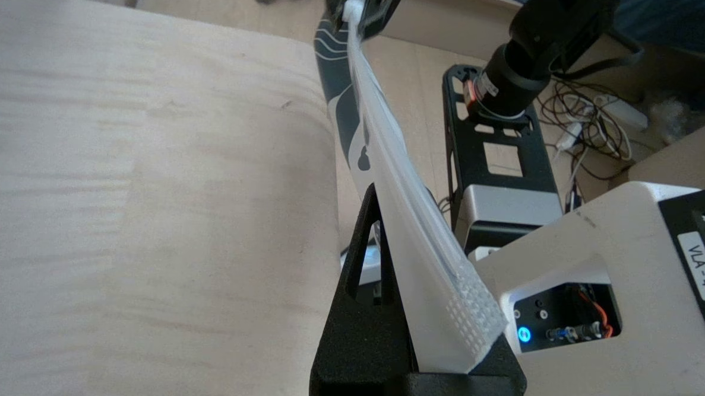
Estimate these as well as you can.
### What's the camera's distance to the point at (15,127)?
225 mm, roughly.

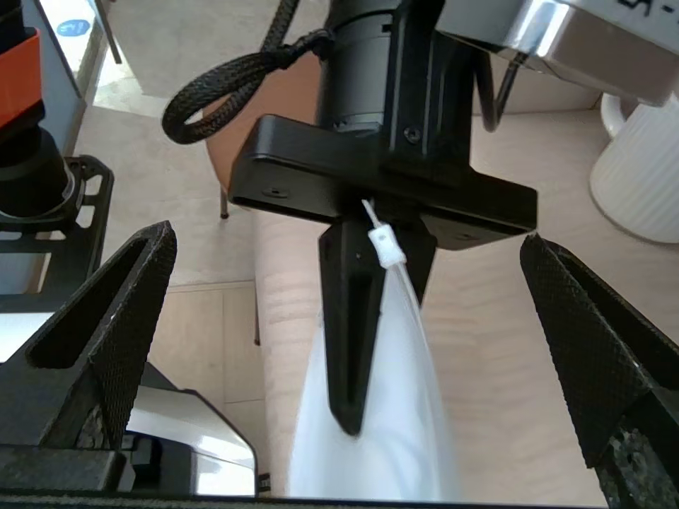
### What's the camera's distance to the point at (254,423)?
983 mm, roughly.

